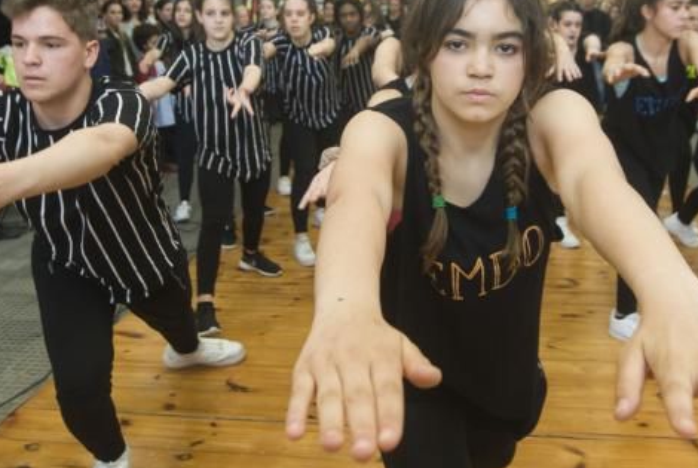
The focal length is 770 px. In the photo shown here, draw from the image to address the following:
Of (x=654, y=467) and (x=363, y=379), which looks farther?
(x=654, y=467)

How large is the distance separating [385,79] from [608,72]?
95 cm

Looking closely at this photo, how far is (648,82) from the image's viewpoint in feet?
10.6

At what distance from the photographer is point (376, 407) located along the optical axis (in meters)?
0.91

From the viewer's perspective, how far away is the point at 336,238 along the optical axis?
1.19m

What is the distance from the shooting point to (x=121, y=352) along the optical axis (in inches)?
144

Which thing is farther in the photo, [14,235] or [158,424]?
[14,235]

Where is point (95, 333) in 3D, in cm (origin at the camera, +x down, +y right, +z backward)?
(26, -68, -223)

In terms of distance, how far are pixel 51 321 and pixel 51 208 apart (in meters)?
0.31

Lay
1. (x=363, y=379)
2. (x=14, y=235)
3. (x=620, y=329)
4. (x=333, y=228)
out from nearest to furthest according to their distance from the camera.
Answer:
1. (x=363, y=379)
2. (x=333, y=228)
3. (x=620, y=329)
4. (x=14, y=235)

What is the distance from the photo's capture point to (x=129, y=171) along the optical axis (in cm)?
226

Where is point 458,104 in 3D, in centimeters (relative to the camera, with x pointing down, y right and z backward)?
(-24, 20, -138)

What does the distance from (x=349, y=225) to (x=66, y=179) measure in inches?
28.4

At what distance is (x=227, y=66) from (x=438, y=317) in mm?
2736

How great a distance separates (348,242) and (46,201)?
1.24m

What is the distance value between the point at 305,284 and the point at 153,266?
212 centimetres

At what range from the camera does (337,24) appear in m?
7.14

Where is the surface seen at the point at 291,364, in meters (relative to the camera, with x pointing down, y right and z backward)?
(0.55, -0.23, -3.46)

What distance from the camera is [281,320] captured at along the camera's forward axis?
3.96 meters

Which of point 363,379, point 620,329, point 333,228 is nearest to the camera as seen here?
point 363,379

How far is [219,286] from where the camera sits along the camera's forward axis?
177 inches

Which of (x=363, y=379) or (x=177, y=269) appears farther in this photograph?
(x=177, y=269)

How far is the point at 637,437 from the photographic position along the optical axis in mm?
2724
